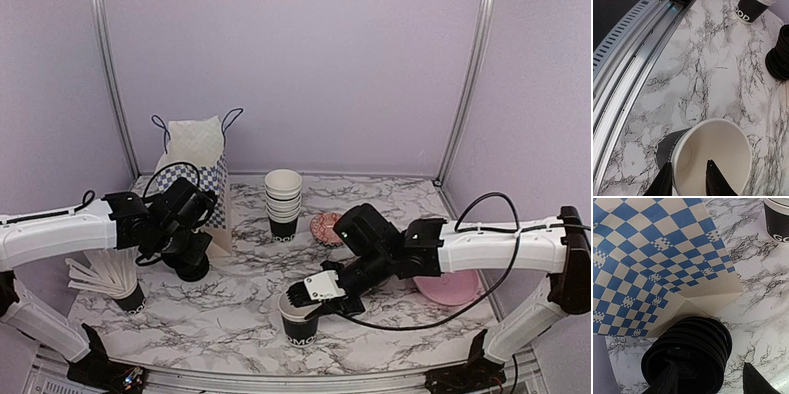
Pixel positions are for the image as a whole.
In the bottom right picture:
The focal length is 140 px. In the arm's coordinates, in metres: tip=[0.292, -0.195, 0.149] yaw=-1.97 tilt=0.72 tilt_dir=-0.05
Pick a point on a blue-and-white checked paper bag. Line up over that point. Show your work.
Blue-and-white checked paper bag: at (636, 259)
Going straight down, the gripper lands at: (719, 361)
Error right in the picture ≈ -0.048 m
Error up in the picture ≈ 0.083 m
Picture right, in the arm's axes = (cos(yaw), sin(yaw)) = (cos(-1.97), sin(-1.97)) = (-0.389, -0.921)
Picture up, in the arm's axes = (-sin(yaw), cos(yaw)) = (0.921, -0.389)
Move = error right × picture right + error up × picture up = -0.048 × (-0.389, -0.921) + 0.083 × (0.921, -0.389) = (0.095, 0.012) m
Target = tip + move = (0.292, -0.195) + (0.095, 0.012) = (0.387, -0.183) m
Distance to move = √(0.095² + 0.012²) = 0.096 m
Lined up to begin with (within 0.02 m)? 0.096 ≥ 0.02, so no
